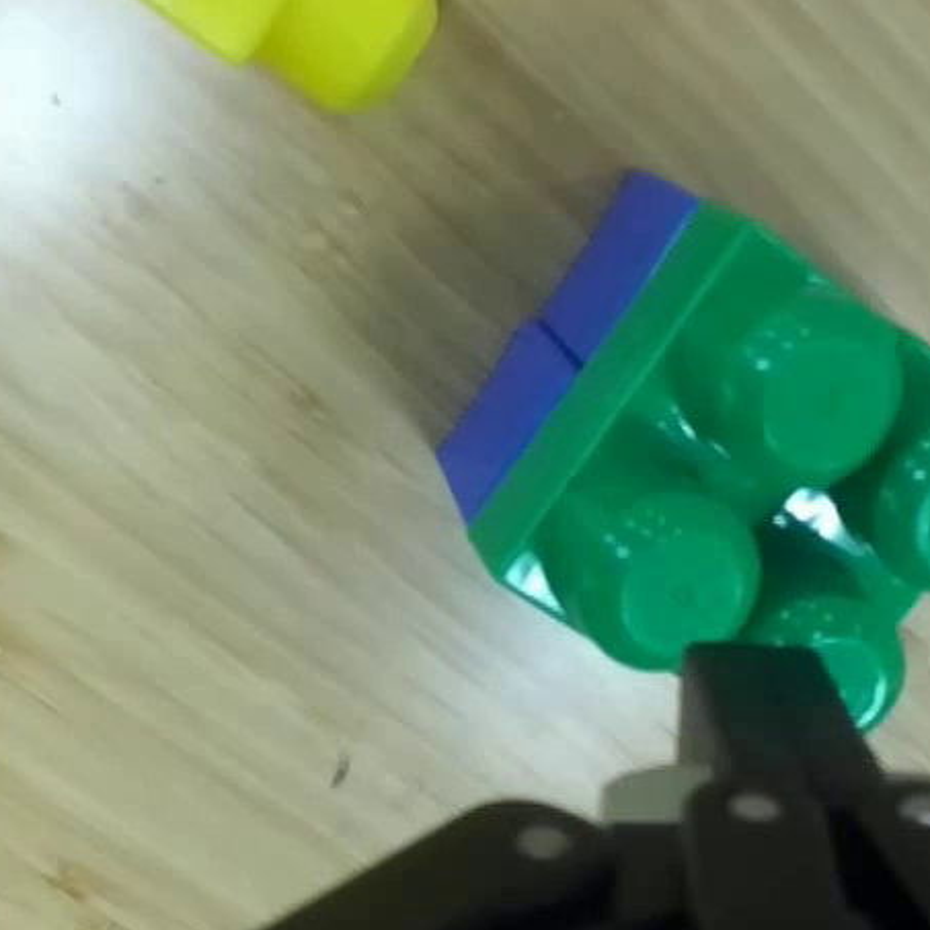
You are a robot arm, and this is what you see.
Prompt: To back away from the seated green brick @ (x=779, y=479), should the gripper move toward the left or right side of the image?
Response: Left

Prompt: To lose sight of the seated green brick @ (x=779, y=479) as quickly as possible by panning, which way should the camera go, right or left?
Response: Left

